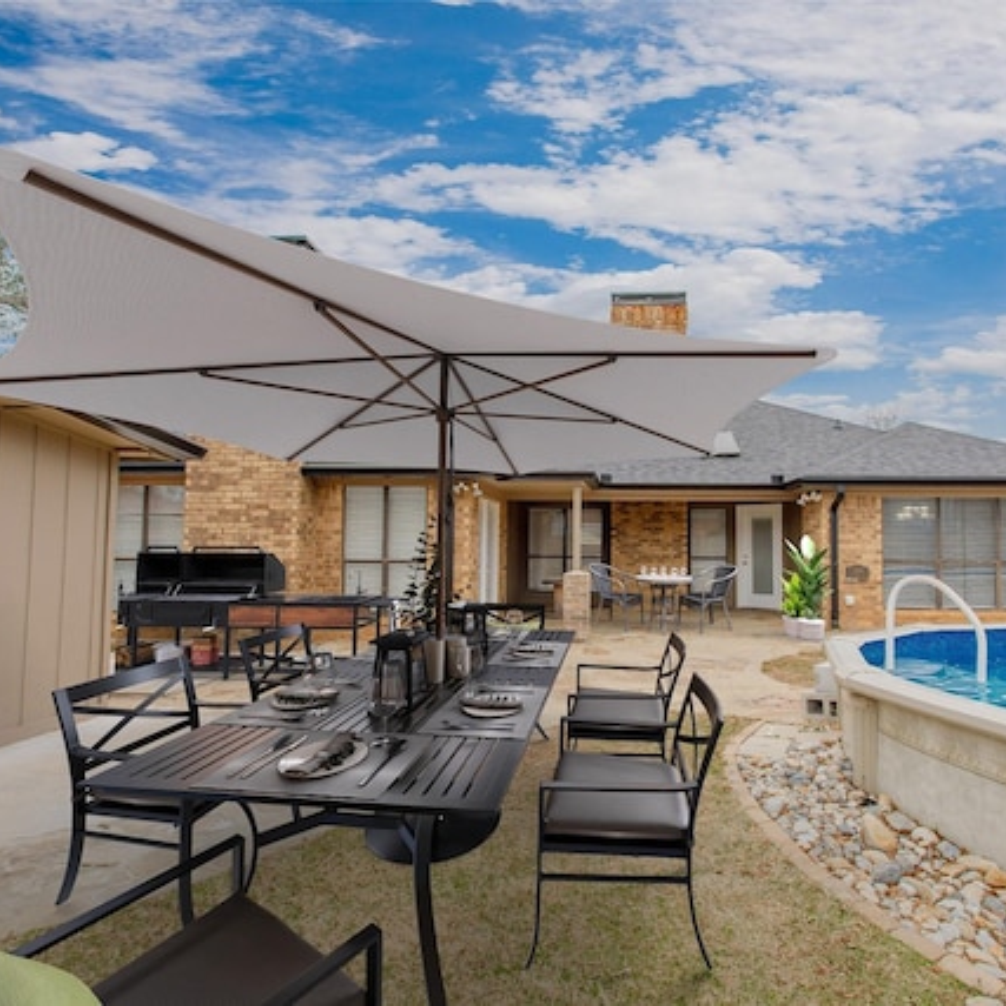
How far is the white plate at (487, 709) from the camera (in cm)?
294.2
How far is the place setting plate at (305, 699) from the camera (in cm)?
320.7
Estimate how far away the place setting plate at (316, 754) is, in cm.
232.6
